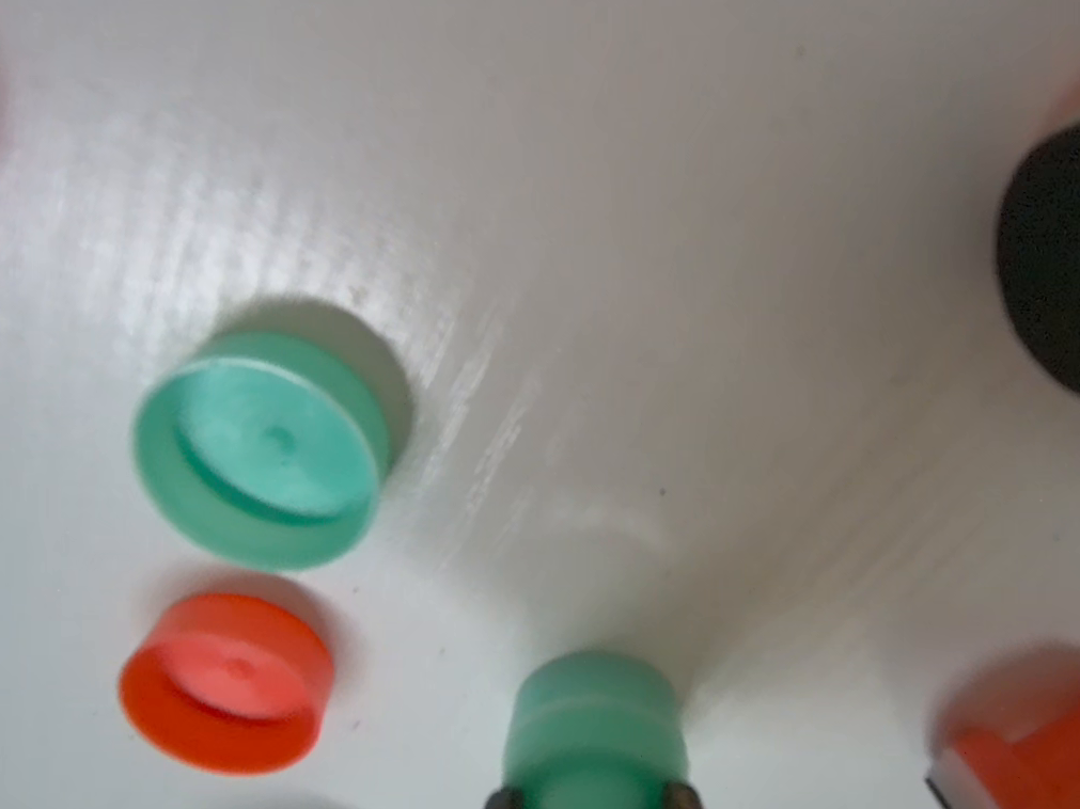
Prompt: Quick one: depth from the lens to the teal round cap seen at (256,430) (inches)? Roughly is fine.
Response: 3 in.

